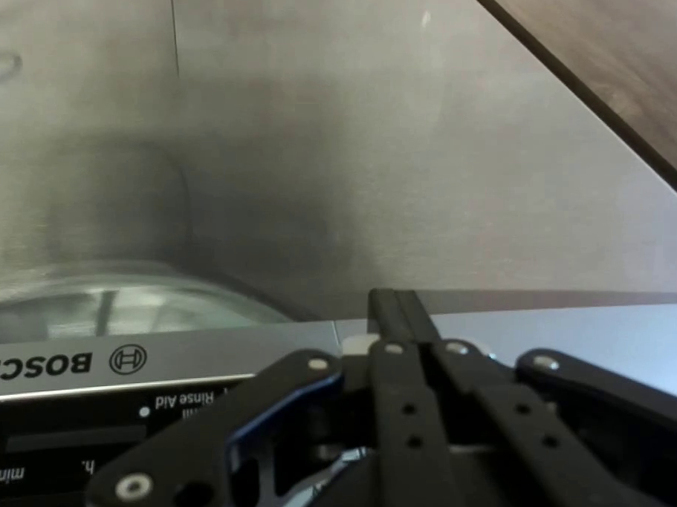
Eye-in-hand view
Where in the image do you see a dark control strip, and how far from the camera (in centimetres)?
(x=65, y=445), 15.3 cm
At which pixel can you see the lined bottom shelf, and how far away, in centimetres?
Not found.
